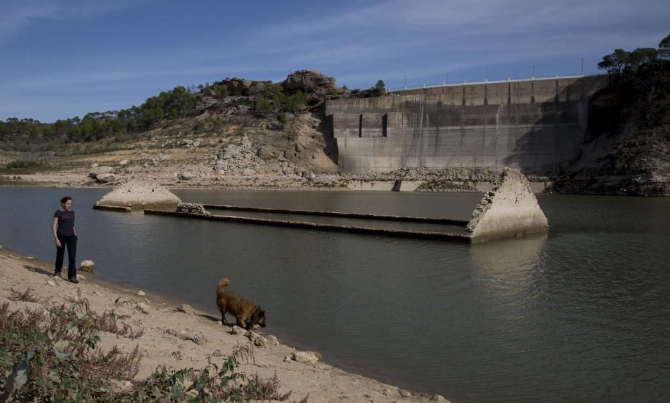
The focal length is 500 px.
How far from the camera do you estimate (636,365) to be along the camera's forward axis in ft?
24.7

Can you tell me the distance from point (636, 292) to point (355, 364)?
830 centimetres

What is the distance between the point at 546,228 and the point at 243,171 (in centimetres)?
5022

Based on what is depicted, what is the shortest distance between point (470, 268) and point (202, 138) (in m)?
69.4

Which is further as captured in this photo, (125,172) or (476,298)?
(125,172)

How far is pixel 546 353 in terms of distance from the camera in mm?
7922

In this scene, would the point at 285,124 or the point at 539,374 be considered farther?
the point at 285,124

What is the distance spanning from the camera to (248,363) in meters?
6.18

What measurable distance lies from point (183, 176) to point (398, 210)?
3773cm

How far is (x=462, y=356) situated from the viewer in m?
7.71

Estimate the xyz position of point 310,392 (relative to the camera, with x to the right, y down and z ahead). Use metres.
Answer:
(-0.27, 2.10, 5.52)

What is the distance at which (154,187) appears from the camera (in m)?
33.6

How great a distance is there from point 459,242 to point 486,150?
5361cm

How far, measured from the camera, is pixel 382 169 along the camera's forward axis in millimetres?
72500

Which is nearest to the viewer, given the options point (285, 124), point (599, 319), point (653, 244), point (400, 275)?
point (599, 319)

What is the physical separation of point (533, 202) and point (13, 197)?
142 feet

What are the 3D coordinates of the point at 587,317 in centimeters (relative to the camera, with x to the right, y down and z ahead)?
(495, 228, 987)

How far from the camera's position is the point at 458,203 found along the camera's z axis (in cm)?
4444

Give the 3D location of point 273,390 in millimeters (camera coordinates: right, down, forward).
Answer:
(-609, 1860, 4945)

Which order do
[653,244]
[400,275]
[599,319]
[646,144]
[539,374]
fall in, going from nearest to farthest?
1. [539,374]
2. [599,319]
3. [400,275]
4. [653,244]
5. [646,144]

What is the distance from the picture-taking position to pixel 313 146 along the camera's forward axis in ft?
246

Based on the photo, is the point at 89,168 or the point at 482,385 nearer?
the point at 482,385

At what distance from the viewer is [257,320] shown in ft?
27.6
